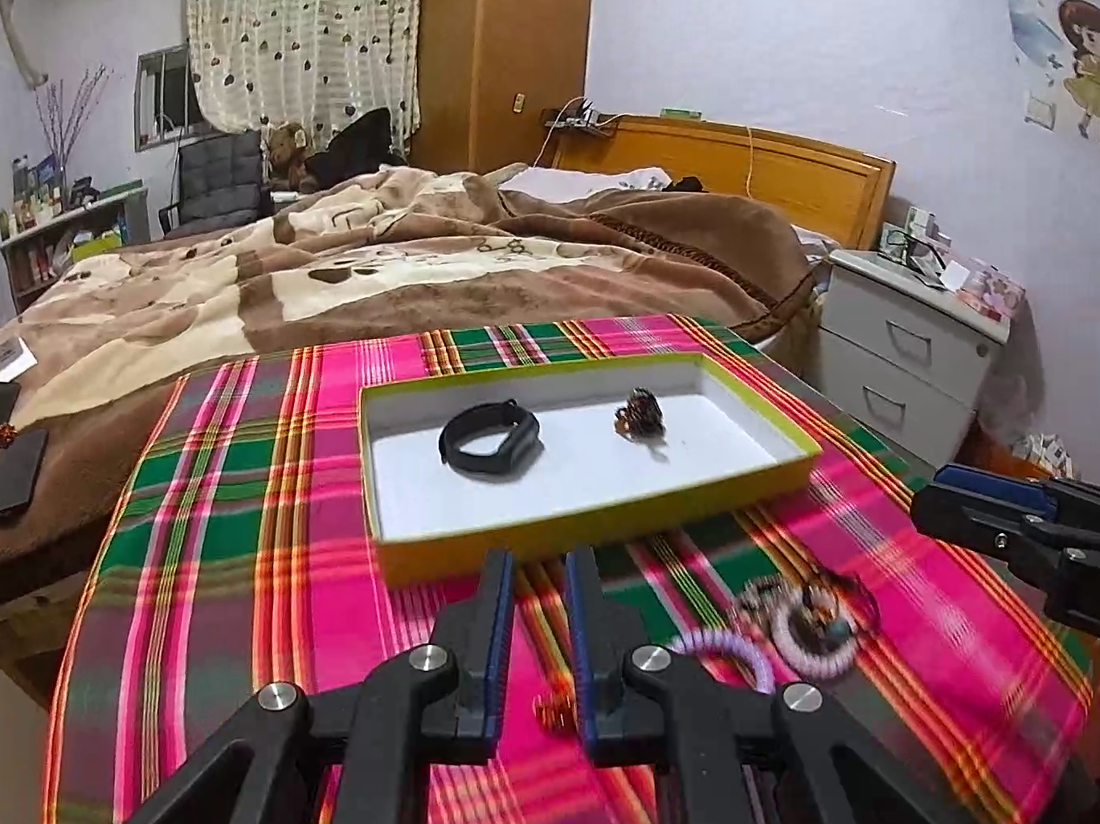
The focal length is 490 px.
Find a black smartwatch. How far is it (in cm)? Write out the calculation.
Location: (485, 418)
Edge pixels: (439, 448), (539, 432)
Size in pixels = √((539 - 439)² + (448 - 432)²) = 101 px
True size ≈ 6.5 cm
Depth = focal length × true size / size in pixels = 490 × 6.5 / 101 = 31.5 cm
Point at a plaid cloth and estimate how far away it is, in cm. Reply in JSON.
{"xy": [235, 577], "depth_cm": 21.5}
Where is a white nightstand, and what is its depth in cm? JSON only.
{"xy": [905, 356], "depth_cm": 76.1}
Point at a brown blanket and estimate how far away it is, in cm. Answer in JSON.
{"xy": [436, 243], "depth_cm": 100.5}
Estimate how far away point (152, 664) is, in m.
0.16
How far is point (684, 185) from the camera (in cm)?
124.6
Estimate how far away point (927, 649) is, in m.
0.20
